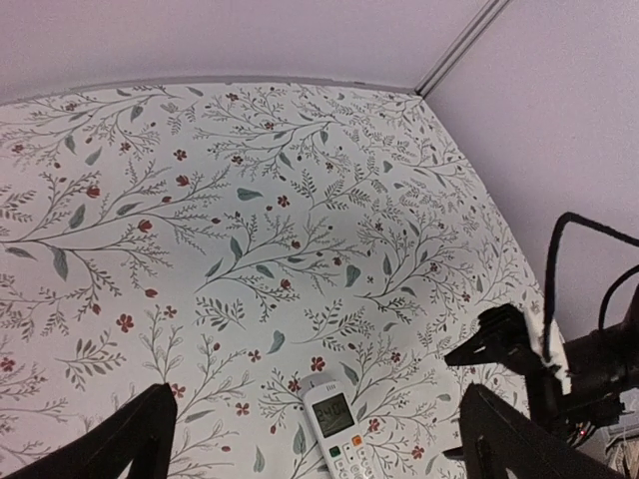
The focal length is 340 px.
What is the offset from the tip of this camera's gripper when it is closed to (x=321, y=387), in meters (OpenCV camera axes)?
(0.005, 0.097, 0.217)

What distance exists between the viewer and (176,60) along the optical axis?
1.443ft

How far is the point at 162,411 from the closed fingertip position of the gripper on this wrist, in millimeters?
47

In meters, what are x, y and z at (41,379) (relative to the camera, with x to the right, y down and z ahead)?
(-0.242, 0.128, 0.213)

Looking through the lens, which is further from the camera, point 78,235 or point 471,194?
point 471,194

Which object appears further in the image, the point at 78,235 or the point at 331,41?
the point at 331,41

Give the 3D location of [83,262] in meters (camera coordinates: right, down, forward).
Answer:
(-0.229, 0.028, 0.280)

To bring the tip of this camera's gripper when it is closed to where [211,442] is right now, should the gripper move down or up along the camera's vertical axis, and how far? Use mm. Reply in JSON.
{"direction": "down", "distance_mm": 135}

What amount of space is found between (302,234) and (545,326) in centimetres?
28.8

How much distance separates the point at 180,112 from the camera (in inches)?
16.51

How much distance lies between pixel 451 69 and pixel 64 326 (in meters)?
0.901

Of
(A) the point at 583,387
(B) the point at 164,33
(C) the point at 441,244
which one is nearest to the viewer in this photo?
(A) the point at 583,387

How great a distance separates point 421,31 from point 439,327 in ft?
1.930

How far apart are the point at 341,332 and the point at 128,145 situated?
338 millimetres

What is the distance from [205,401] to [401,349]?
239 millimetres

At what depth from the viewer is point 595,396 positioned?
0.180 m

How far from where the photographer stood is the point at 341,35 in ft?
1.789

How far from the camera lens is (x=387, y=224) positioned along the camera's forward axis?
0.487 m

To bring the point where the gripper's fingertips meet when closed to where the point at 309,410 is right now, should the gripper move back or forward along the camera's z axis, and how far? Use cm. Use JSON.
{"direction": "forward", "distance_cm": 20.2}

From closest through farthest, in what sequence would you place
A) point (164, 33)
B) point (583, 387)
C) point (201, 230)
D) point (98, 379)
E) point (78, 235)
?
point (583, 387), point (98, 379), point (78, 235), point (201, 230), point (164, 33)

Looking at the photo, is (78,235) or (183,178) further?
(183,178)

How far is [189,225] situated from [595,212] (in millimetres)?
736

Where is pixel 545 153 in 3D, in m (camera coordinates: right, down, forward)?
(0.492, -0.175, 0.606)

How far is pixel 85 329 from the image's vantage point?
0.834ft

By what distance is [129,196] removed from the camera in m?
0.334

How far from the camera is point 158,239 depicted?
32.8 centimetres

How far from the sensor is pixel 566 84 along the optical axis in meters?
0.526
